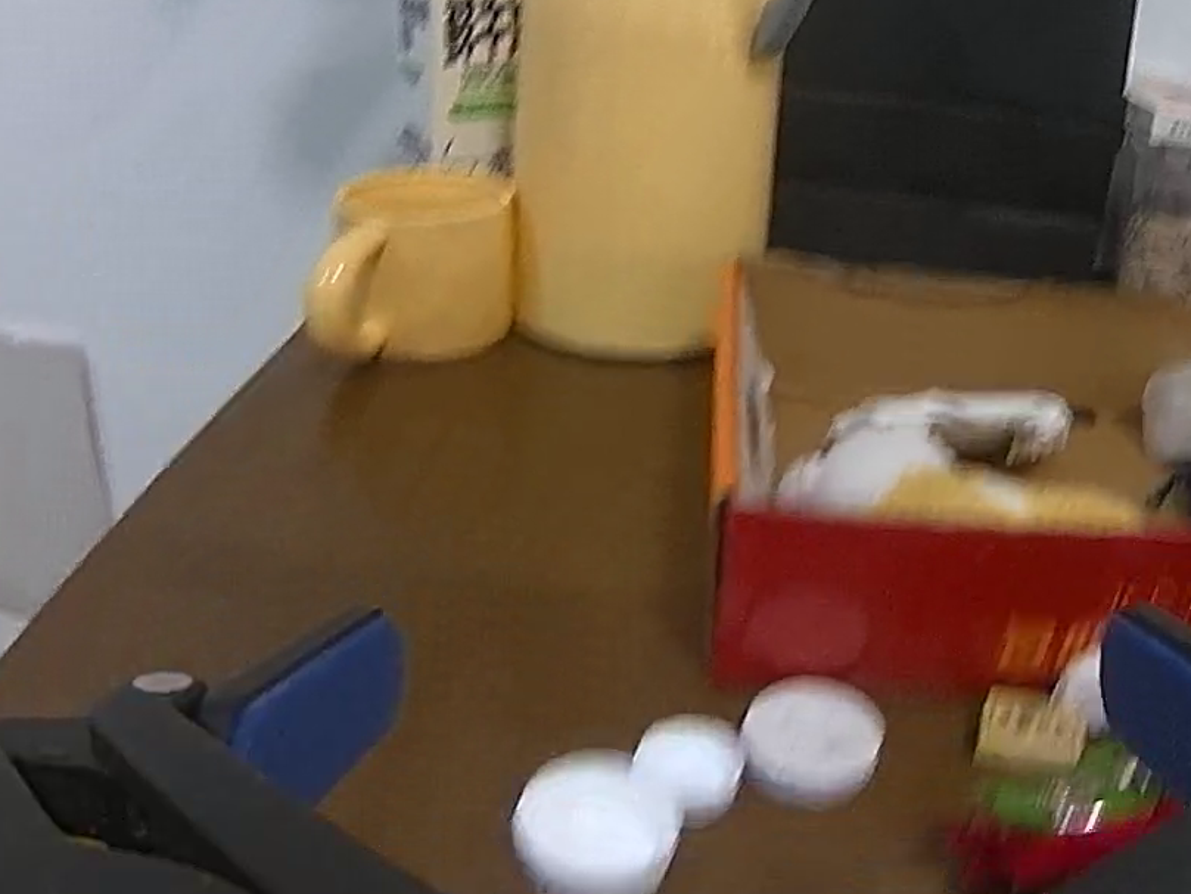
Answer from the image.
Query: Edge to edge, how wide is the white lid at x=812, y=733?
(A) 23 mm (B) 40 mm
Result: (B)
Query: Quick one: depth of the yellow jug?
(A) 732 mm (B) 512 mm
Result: (B)
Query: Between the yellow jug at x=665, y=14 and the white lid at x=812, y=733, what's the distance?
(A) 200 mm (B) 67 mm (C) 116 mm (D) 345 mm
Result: (D)
